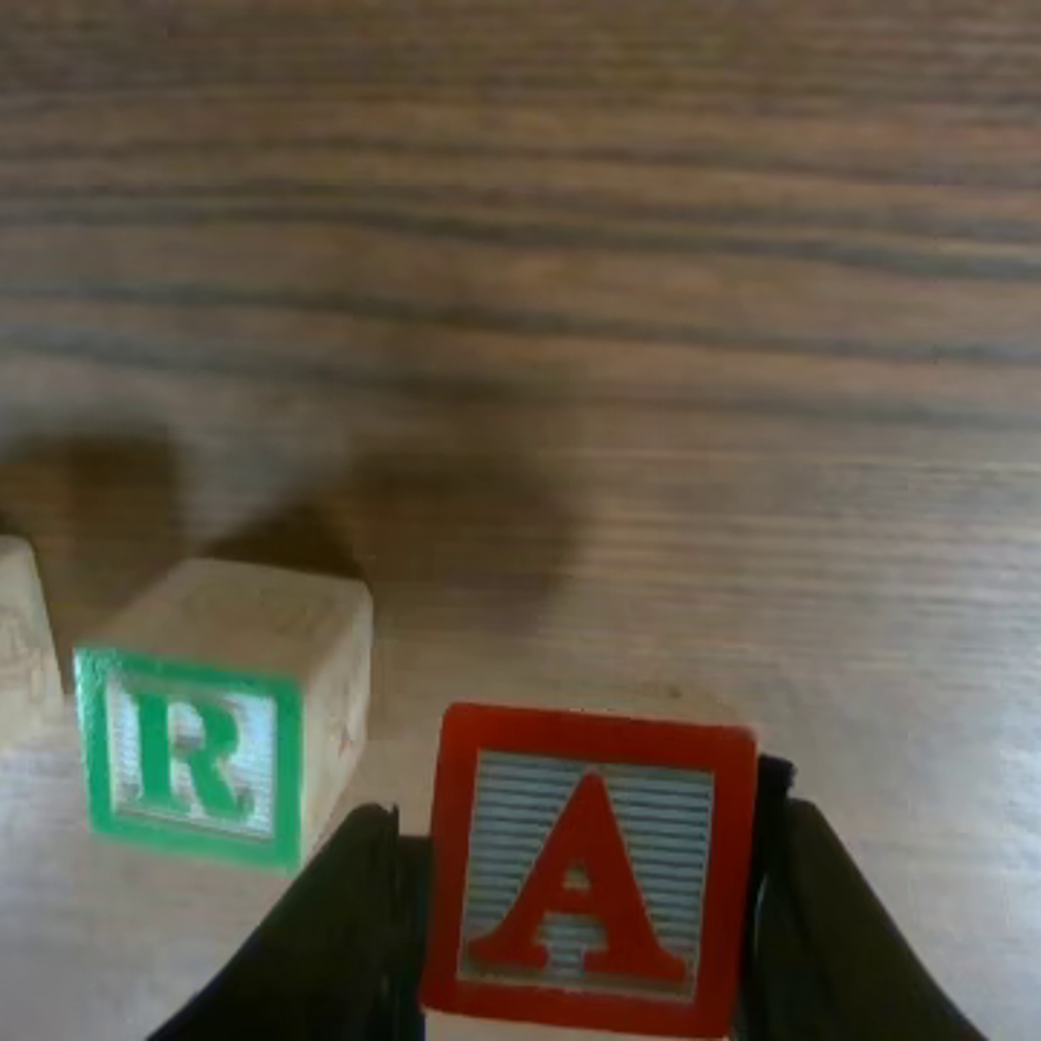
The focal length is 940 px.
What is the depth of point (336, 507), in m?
0.134
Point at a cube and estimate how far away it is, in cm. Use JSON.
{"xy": [226, 669], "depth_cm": 11.3}
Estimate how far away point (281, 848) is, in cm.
11.7
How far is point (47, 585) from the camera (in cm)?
14.4
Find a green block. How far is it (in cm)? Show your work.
Pixel: (186, 724)
Opposite edges: (84, 740), (301, 777)
Size in the image = sqrt((301 - 84)**2 + (777 - 740)**2) = 220 px
Actual size ~ 2.7 cm
Distance from the camera = focal length * actual size / size in the image = 940 * 2.7 / 220 = 11.5 cm
